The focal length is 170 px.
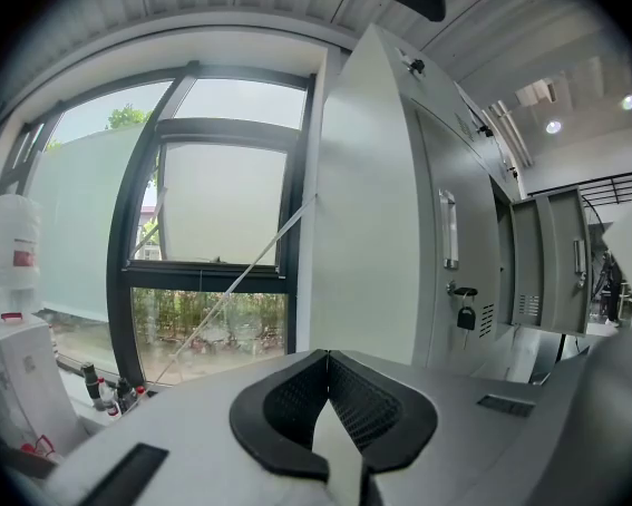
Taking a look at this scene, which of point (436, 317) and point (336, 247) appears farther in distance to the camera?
point (336, 247)

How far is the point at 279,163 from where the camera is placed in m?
0.985

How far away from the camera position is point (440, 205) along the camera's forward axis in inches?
7.22

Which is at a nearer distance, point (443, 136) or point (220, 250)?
point (443, 136)

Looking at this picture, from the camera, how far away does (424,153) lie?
7.41 inches

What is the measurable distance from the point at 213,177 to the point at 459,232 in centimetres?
116.2

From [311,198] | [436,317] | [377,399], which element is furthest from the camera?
[311,198]

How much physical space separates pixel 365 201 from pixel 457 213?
0.495 ft

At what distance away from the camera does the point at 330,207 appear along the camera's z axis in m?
0.443

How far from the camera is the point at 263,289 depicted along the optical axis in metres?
0.778

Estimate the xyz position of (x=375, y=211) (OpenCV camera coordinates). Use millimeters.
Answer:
(92, -67, 252)

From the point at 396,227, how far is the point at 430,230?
0.043 meters

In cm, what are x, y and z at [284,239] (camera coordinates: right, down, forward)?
(-15.2, -6.8, 81.4)

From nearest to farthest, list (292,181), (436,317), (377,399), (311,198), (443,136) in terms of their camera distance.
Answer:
(377,399)
(436,317)
(443,136)
(311,198)
(292,181)

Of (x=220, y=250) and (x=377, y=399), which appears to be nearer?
(x=377, y=399)

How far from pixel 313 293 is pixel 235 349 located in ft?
2.464

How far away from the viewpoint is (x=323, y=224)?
1.595ft

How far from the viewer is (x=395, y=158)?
210 mm

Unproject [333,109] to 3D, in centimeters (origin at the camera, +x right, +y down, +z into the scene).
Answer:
(5.5, -51.0, 50.1)

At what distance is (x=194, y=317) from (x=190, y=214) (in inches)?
23.44

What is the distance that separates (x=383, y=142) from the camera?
0.772 feet

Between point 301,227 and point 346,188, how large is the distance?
46.7cm

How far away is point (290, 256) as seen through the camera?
2.666ft
